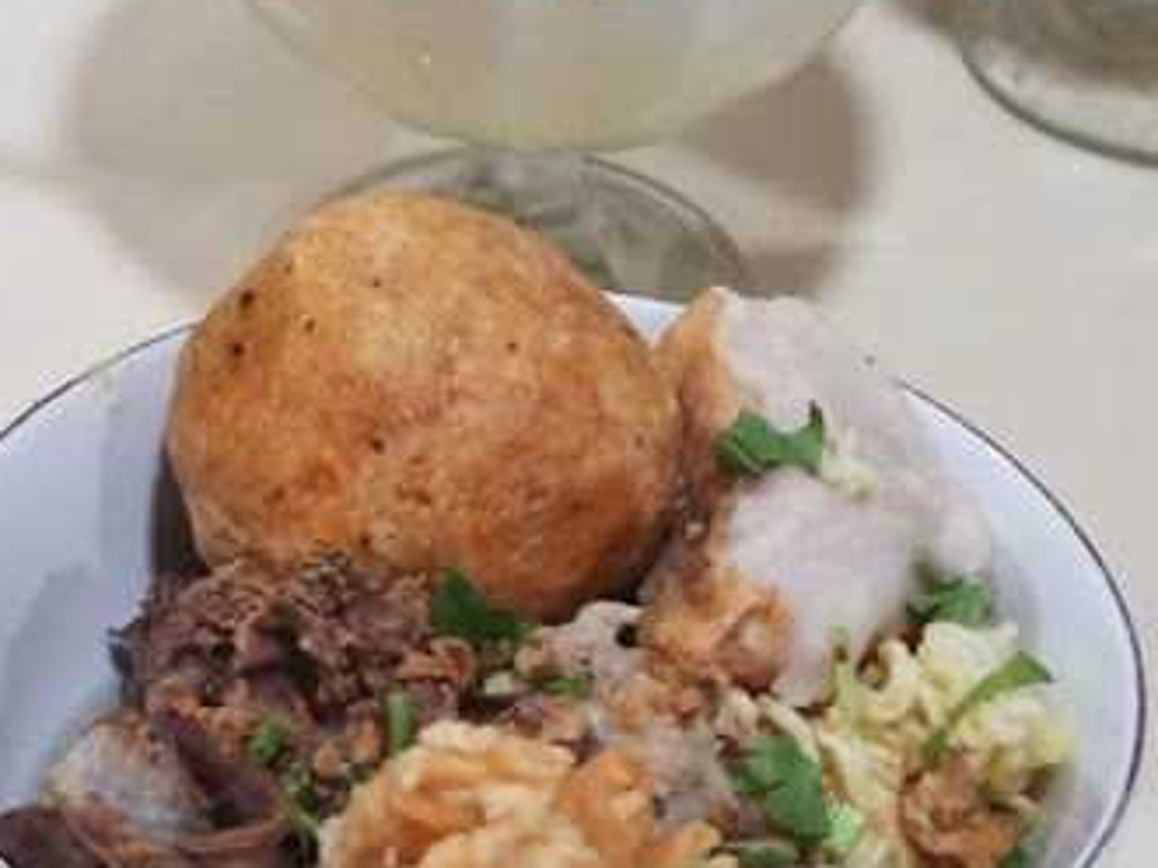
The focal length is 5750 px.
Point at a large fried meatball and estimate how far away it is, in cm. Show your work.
Position in the image: (428, 411)
Endpoints: (183, 358), (676, 463)
Span in pixels = √((676 − 183)² + (463 − 358)²) = 504 px
Real span ≈ 6.4 cm
Depth = focal length × real span ÷ span in pixels = 5750 × 6.4 ÷ 504 = 73.0 cm
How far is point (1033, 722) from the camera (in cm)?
70.3
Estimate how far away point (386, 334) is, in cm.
73.2
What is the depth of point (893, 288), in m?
0.856
